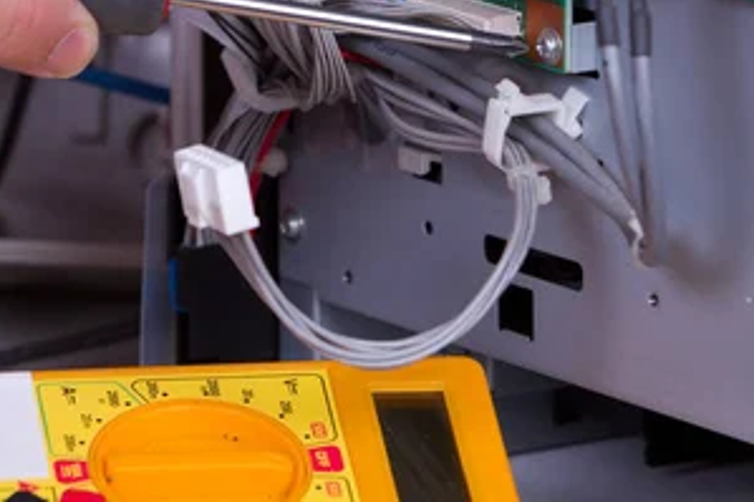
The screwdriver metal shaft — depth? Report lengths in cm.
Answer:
81.1 centimeters.
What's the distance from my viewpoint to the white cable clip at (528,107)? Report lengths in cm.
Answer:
The white cable clip at (528,107) sits about 82.1 centimeters away.
